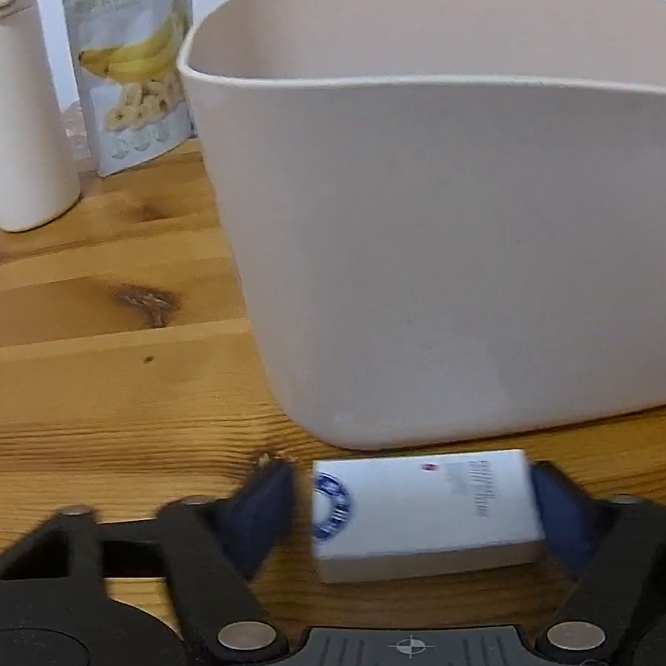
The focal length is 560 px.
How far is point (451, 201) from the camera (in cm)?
10.3
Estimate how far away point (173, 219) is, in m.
0.29
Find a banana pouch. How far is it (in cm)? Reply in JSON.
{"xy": [129, 6], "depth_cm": 28.4}
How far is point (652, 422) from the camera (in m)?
0.18
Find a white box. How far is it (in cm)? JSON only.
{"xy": [433, 512], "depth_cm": 13.2}
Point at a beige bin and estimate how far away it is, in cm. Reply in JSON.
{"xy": [499, 206], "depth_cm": 10.5}
